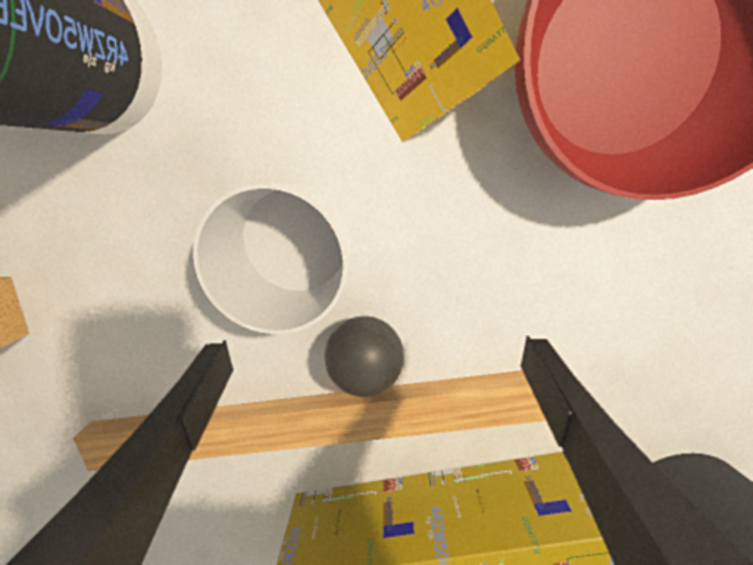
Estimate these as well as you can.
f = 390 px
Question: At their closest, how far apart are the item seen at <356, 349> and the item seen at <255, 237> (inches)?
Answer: approximately 0.6 inches

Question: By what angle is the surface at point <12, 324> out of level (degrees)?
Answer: approximately 90 degrees

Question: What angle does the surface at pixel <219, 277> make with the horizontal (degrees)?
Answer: approximately 87 degrees

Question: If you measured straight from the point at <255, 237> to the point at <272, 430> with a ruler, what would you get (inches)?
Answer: approximately 4.2 inches

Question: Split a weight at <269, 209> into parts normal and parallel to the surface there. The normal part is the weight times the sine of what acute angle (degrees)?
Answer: approximately 90 degrees

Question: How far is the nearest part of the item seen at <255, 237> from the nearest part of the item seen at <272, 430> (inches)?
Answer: approximately 2.4 inches

